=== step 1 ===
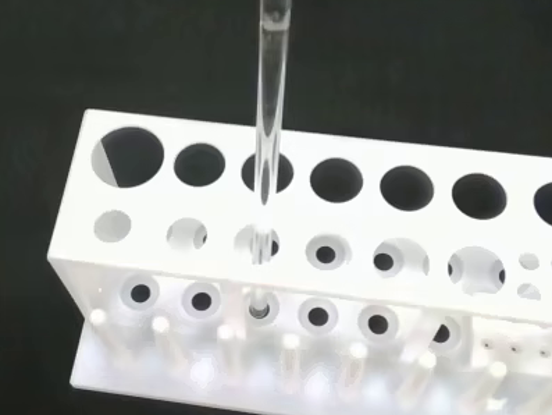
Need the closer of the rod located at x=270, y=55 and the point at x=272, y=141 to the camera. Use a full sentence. Looking at the rod located at x=270, y=55 and the point at x=272, y=141, the camera sits closer to the rod located at x=270, y=55.
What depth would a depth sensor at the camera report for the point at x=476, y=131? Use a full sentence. The distance from the camera to the point at x=476, y=131 is 18.0 inches.
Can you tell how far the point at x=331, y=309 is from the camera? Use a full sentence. The point at x=331, y=309 appears at a camera distance of 16.2 inches.
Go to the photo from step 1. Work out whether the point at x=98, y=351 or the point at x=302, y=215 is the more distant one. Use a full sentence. Of the pair the point at x=98, y=351 and the point at x=302, y=215, the one farther out is the point at x=98, y=351.
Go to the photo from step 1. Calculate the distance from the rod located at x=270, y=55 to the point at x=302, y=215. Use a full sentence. Measured in 3D, the distance from the rod located at x=270, y=55 to the point at x=302, y=215 is 4.7 inches.
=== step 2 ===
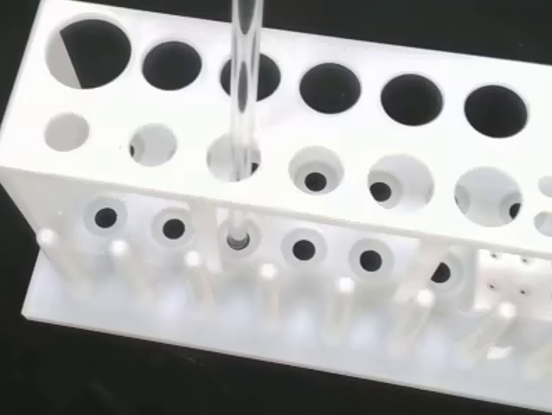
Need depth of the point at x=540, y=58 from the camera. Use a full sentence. The camera sees the point at x=540, y=58 at a depth of 16.0 inches.
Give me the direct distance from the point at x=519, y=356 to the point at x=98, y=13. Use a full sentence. Measured point to point, the point at x=519, y=356 and the point at x=98, y=13 are 8.3 inches apart.
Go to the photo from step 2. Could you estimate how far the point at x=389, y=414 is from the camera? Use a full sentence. The camera is separated from the point at x=389, y=414 by 13.5 inches.
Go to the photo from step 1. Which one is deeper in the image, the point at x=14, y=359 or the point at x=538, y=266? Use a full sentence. Between the point at x=538, y=266 and the point at x=14, y=359, the greater distance from the camera belongs to the point at x=14, y=359.
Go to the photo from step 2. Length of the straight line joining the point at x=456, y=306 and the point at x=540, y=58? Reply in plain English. Straight-line distance, the point at x=456, y=306 to the point at x=540, y=58: 5.2 inches.
